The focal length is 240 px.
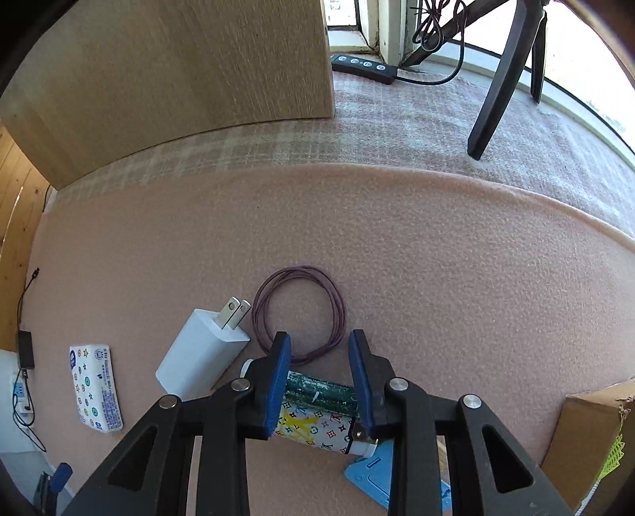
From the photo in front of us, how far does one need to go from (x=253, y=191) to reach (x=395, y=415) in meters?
0.153

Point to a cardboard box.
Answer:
[592,434]

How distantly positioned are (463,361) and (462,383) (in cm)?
1.3

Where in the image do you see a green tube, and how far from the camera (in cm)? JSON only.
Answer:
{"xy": [321, 394], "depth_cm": 10.8}

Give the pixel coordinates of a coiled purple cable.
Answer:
(298, 313)

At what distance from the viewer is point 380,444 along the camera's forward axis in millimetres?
107

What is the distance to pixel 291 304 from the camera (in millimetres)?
135

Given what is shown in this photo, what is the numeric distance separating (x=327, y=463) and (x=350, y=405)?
47mm

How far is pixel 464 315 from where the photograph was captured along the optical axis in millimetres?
120

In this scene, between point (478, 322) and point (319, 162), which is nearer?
point (478, 322)

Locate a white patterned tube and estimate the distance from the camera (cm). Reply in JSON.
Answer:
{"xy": [313, 429], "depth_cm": 10.5}

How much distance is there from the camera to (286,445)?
0.117 m

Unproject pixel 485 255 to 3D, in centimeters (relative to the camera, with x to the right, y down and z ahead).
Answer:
(10.2, -1.2, 12.5)

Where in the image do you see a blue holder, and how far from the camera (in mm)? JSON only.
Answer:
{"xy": [378, 477], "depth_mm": 101}

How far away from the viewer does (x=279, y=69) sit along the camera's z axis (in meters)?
0.126

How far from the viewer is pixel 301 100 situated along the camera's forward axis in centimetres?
15.2

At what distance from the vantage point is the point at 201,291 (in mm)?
146

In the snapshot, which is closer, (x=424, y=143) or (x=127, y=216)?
(x=424, y=143)

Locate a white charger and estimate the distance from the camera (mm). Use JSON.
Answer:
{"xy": [198, 354], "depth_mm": 101}

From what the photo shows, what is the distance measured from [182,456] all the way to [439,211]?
0.172 metres

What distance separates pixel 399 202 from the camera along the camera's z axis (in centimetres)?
13.9

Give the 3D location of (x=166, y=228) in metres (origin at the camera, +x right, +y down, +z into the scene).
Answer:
(-0.119, -0.037, 0.163)

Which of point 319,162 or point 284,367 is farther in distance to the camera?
point 319,162
